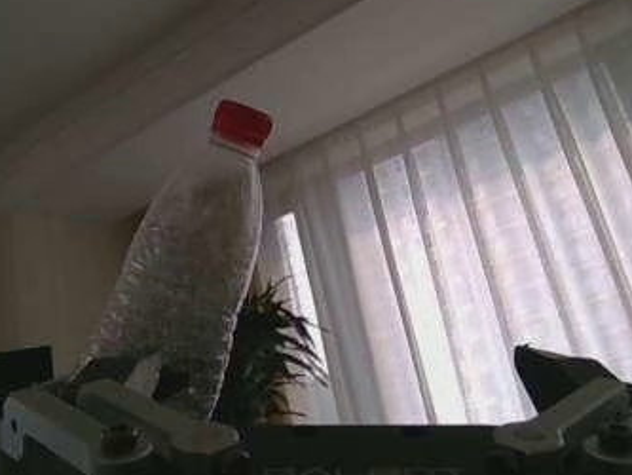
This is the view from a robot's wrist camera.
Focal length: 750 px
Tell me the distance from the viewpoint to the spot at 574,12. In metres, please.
2.616 m.
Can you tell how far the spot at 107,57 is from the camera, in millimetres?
2524 mm.
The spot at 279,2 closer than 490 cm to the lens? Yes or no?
Yes.
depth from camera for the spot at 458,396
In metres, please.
2.685 m.
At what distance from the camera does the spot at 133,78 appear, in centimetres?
256.6 cm.
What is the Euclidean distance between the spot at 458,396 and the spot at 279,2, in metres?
1.489 m.
